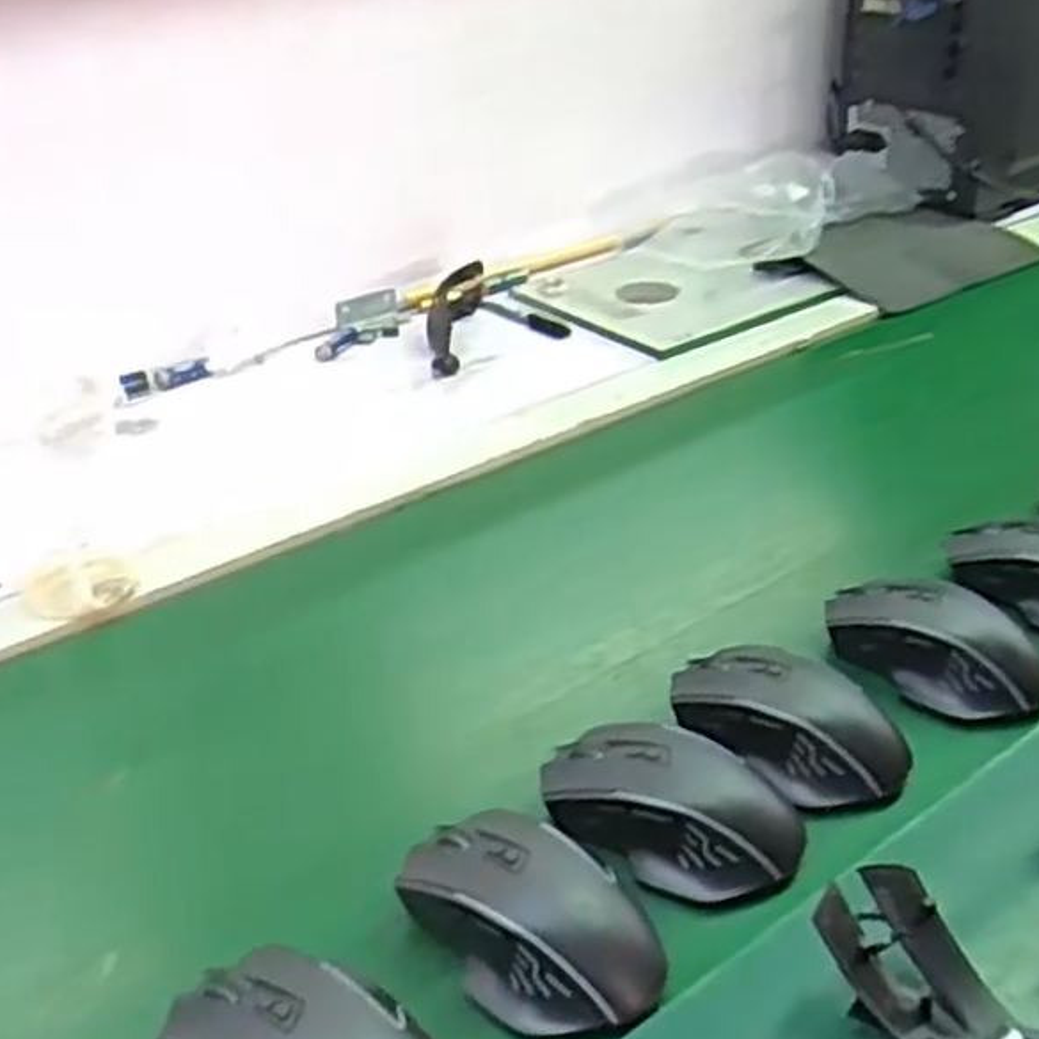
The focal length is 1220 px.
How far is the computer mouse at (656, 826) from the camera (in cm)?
53.6
